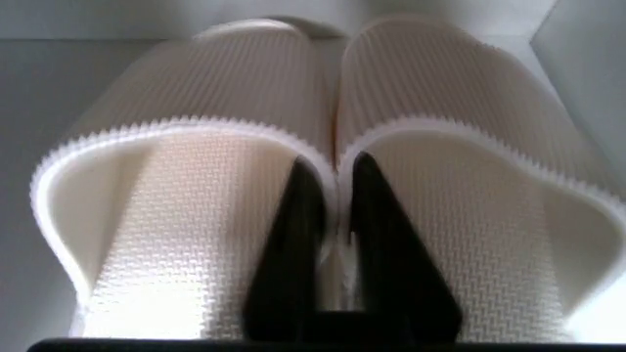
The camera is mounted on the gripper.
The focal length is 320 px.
Question: The spot at pixel (532,30) is how far from the camera? Use millimeters.
Answer: 221 millimeters.

Question: From the camera, how far is the spot at pixel (292,17)? Use millimeters.
Answer: Looks like 227 millimeters.

Question: The spot at pixel (522,49) is how far from the spot at pixel (532,30)? Use millimeters.
Answer: Around 14 millimeters, point to point.

Question: Please report the distance between the lens and the spot at pixel (581,44). Use millimeters.
Answer: Its depth is about 176 millimeters.

Question: Tell me the distance from the viewpoint to the spot at pixel (522,49). Use millimeters.
Answer: Approximately 222 millimeters.

Question: Let me know the depth of the spot at pixel (555,83). Use millimeters.
Answer: Maybe 195 millimeters.

